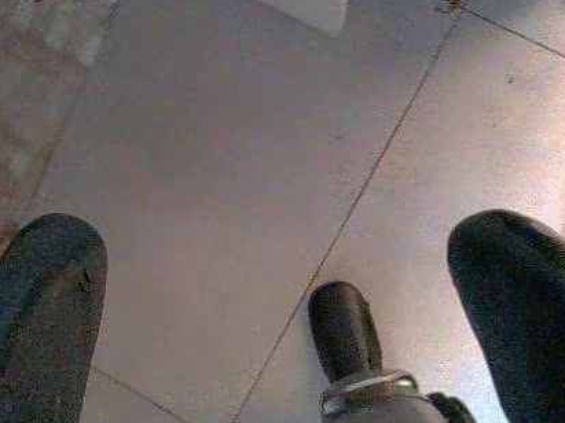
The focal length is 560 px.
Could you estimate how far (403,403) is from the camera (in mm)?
298

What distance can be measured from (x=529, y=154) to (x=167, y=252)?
414 mm

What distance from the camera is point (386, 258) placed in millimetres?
630

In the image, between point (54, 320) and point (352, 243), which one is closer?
point (54, 320)

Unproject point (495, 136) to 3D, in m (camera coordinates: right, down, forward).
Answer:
(0.225, -0.080, 0.610)

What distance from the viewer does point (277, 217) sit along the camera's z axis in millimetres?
638

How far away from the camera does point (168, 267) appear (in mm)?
655

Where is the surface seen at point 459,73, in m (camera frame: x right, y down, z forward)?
(0.188, -0.147, 0.609)

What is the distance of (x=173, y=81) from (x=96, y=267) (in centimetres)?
57.8

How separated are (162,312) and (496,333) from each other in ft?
1.979

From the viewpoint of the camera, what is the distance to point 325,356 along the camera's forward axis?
2.052ft

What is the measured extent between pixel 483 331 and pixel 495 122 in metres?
0.558

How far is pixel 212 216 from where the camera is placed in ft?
2.117

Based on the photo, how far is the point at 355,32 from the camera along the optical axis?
2.016 ft

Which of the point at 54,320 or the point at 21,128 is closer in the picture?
the point at 54,320

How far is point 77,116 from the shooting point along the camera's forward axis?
2.153 ft

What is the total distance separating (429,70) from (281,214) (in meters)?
0.224

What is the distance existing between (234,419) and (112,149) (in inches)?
13.95

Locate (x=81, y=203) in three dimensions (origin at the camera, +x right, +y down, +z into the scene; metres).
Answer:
(-0.244, -0.009, 0.667)

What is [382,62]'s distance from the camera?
615 millimetres
